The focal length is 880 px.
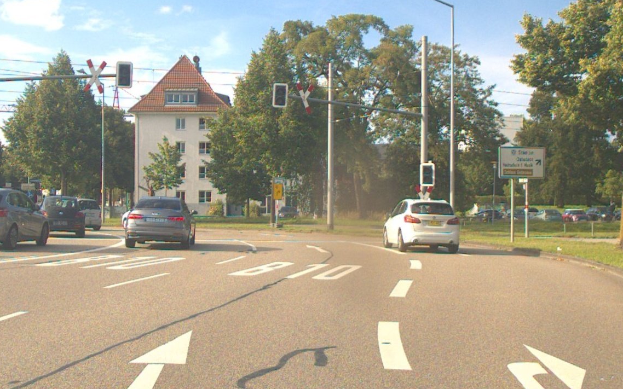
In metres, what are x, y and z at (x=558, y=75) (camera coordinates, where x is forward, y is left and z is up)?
(27.36, -7.46, 3.45)

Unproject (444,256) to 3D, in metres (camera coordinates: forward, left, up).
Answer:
(25.28, -3.75, -1.66)

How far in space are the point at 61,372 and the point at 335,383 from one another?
7.94 ft

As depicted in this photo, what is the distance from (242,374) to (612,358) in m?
3.85

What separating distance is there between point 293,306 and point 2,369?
5453 mm

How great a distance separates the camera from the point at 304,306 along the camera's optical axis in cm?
1253

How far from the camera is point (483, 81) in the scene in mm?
69177

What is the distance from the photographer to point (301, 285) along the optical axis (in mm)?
15517

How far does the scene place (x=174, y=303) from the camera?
1250cm

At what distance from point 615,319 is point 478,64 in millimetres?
57957

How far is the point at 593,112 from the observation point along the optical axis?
29254 mm

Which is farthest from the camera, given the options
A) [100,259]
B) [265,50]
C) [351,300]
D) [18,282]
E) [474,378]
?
[265,50]

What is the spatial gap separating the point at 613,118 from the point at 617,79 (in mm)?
3031

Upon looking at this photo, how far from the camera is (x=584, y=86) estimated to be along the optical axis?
26.0 m

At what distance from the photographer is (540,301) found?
13.8 meters

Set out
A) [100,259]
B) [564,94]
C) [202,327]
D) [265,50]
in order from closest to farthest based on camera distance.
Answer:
1. [202,327]
2. [100,259]
3. [564,94]
4. [265,50]

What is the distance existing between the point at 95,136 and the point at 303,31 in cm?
1684

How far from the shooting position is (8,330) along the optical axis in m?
9.70

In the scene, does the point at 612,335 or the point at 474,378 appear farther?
the point at 612,335

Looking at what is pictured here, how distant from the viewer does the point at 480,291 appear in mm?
15117

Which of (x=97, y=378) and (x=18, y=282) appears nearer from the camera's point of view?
(x=97, y=378)

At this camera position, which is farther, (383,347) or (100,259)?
(100,259)

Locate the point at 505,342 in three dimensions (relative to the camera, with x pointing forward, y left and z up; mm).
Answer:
(9615, -2075, -1518)
